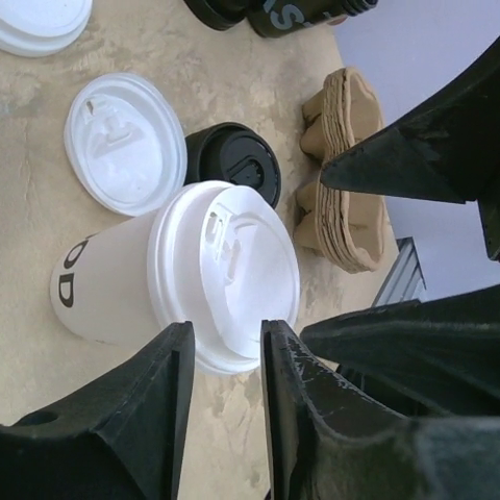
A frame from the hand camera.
Coming at the white lid at pixel column 124, row 134 from the same side as the black lid at pixel column 231, row 156: is that the right or left in the camera image? Format: JSON
=> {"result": "right"}
Suppose the black lid at pixel column 231, row 156 gets packed so it sits right over the white lid at pixel column 124, row 134. In the photo, does the black lid at pixel column 231, row 156 move right or left? Format: JSON
=> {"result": "left"}
Would a gripper nudging the brown cup carrier straight to the image's closest side edge push it left or right? Format: JSON
=> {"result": "right"}
To set a sponge in the opposite half of the image from the brown cup carrier, should the robot put it in the left or right half? Format: JSON
=> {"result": "left"}
